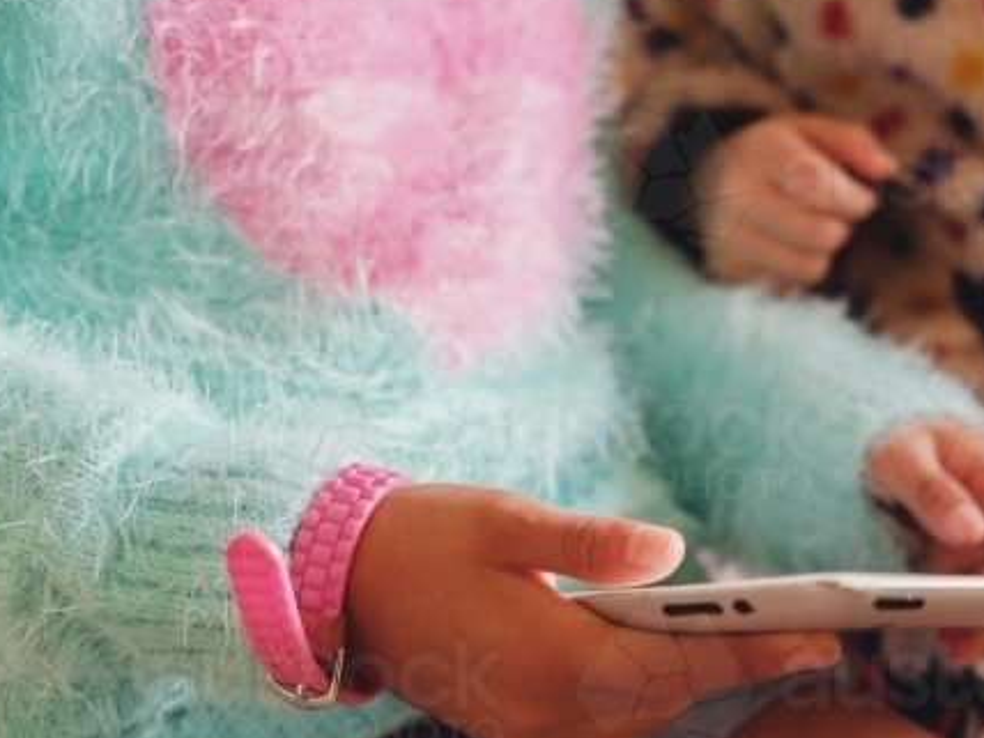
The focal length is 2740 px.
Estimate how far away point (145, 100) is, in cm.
82.9
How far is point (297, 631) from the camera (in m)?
0.727
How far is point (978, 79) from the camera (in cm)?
102.7
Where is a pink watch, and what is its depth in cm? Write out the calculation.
Pixel: (306, 587)
Opposite edges: (279, 695), (350, 463)
Span in the image = sqrt((350 - 279)**2 + (695 - 463)**2) = 243 px
Real span ~ 6.5 cm
Depth = focal length * real span / span in the image = 2740 * 6.5 / 243 = 73.3 cm
